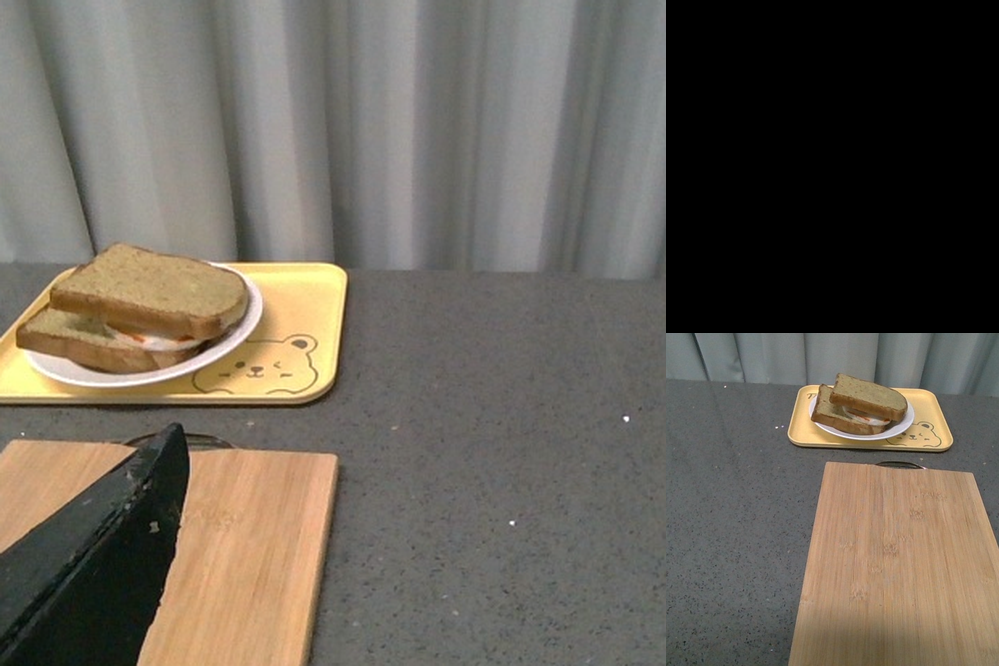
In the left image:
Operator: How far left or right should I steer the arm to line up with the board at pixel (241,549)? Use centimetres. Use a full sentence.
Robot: The left-right offset of the board at pixel (241,549) with respect to the end effector is 9.3cm left.
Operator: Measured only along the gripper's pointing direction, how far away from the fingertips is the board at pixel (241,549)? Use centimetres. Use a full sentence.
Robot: Along the tool axis, the board at pixel (241,549) sits beyond the tool tip by 17.5cm.
